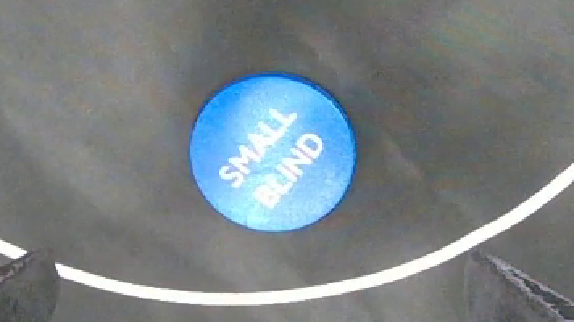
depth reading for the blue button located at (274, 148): 20.4 cm
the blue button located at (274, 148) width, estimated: 4.9 cm
